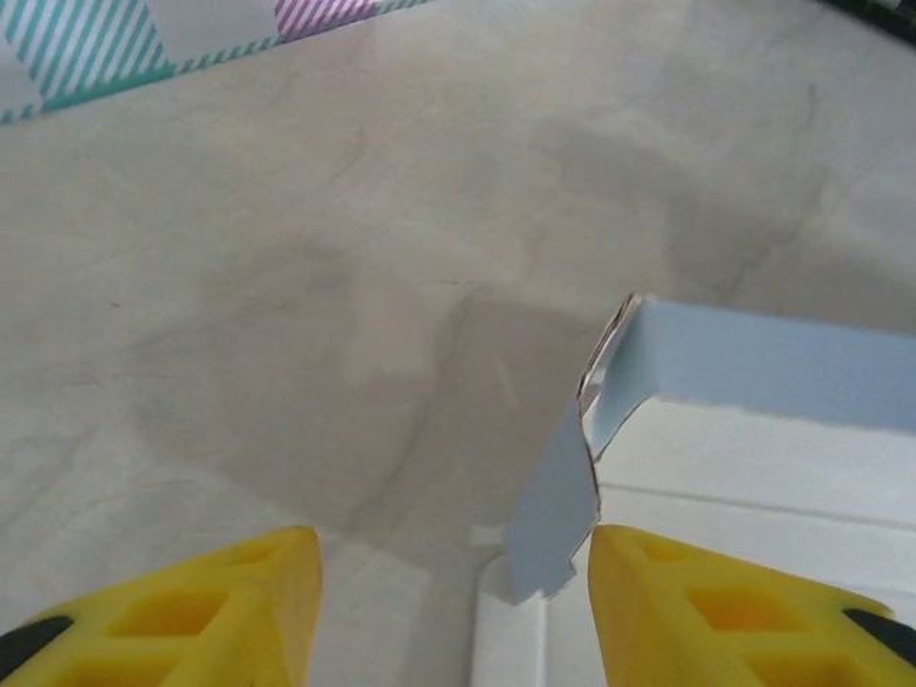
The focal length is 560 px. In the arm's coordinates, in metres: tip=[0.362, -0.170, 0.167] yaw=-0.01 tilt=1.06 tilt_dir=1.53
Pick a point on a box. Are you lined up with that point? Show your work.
Box: at (676, 397)
Spot straight below the gripper: (435, 655)
Gap right in the image: about 0.055 m
Gap up in the image: about 0.043 m
Image right, in the arm's axes = (cos(yaw), sin(yaw)) = (cos(-0.01), sin(-0.01)) = (1.000, -0.010)
Image up, in the arm's axes = (-sin(yaw), cos(yaw)) = (0.010, 1.000)
Move = gap right * image right + gap up * image up = 0.055 * (1.000, -0.010) + 0.043 * (0.010, 1.000) = (0.055, 0.042) m
Target = tip + move = (0.362, -0.170) + (0.055, 0.042) = (0.417, -0.128) m
Distance to move = sqrt(0.055^2 + 0.042^2) = 0.069 m
Lined up (within 0.02 m)? 0.069 >= 0.02, so no
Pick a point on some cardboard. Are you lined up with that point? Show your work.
Cardboard: at (692, 354)
Spot straight below the gripper: (435, 655)
Gap right in the image: about 0.061 m
Gap up in the image: about 0.055 m
Image right, in the arm's axes = (cos(yaw), sin(yaw)) = (cos(-0.01), sin(-0.01)) = (1.000, -0.010)
Image up, in the arm's axes = (-sin(yaw), cos(yaw)) = (0.010, 1.000)
Move = gap right * image right + gap up * image up = 0.061 * (1.000, -0.010) + 0.055 * (0.010, 1.000) = (0.062, 0.054) m
Target = tip + move = (0.362, -0.170) + (0.062, 0.054) = (0.424, -0.116) m
Distance to move = sqrt(0.062^2 + 0.054^2) = 0.082 m
Lined up (within 0.02 m)? 0.082 >= 0.02, so no
